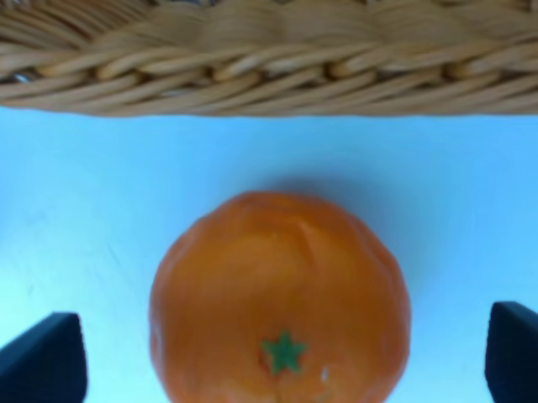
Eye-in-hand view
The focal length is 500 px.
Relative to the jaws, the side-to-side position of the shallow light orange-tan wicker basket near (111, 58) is 0.037 m to the left.
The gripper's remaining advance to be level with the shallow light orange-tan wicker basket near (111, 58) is 0.011 m.
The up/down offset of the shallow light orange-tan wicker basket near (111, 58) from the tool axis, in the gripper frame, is 0.062 m up.
